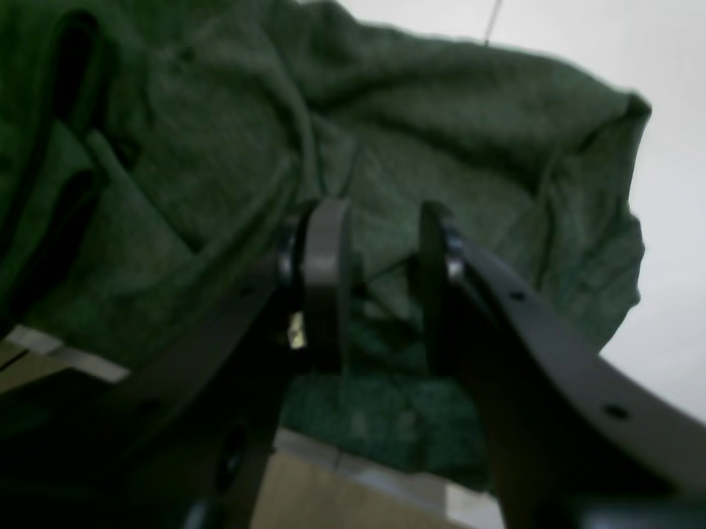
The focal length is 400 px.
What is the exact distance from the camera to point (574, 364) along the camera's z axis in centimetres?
6.0

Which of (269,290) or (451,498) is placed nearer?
(269,290)

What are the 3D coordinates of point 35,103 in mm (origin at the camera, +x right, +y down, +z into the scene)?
(-144, -74, 192)

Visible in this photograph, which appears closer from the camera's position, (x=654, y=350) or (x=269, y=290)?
(x=269, y=290)

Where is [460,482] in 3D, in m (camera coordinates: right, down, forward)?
(0.051, 0.103, 0.186)

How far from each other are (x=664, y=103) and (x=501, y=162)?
0.257 feet

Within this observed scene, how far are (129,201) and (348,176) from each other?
104 millimetres

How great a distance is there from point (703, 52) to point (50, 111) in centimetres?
29.6

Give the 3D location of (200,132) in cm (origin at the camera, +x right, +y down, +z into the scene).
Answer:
(-6.8, -5.9, 18.5)

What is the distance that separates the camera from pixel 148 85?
0.191m

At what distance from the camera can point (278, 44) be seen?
0.185m

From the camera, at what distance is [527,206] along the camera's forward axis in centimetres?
16.9

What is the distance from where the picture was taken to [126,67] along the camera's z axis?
197 millimetres

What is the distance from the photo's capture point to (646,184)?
0.171 m

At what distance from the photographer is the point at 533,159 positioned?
164 mm

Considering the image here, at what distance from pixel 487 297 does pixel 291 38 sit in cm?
15.9

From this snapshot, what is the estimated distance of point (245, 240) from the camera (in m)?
0.188

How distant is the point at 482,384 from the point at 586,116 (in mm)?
131

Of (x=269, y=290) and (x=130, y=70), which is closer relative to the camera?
(x=269, y=290)

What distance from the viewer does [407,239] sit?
0.556 feet

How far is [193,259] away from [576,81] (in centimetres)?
18.2
